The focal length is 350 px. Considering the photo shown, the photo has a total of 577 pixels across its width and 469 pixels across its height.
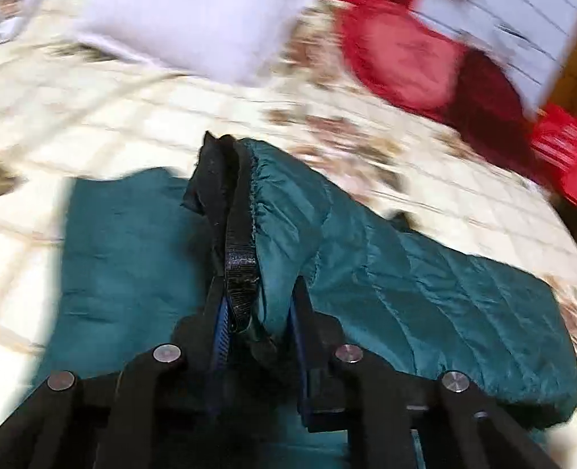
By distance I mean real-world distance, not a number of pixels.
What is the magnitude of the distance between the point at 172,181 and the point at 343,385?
0.823ft

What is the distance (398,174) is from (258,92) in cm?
27.4

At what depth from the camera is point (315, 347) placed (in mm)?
88

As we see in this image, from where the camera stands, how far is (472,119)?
89.7 cm

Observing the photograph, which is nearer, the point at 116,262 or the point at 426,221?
the point at 116,262

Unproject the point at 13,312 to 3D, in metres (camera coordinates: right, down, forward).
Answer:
(-0.204, 0.067, 0.199)

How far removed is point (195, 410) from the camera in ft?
0.221

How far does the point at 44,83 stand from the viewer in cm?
40.0

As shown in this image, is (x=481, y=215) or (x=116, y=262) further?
(x=481, y=215)

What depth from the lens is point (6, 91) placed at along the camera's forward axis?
35.2cm

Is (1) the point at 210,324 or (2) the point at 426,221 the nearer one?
(1) the point at 210,324

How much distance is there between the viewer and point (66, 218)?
21.4cm

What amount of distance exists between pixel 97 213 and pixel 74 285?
0.056 metres

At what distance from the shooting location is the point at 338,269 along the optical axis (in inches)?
6.58

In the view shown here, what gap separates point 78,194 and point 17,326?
11.3cm

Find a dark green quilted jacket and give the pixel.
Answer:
(402, 282)

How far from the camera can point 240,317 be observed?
10.9 centimetres

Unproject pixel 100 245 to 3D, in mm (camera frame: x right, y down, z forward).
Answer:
(-123, 10, 206)
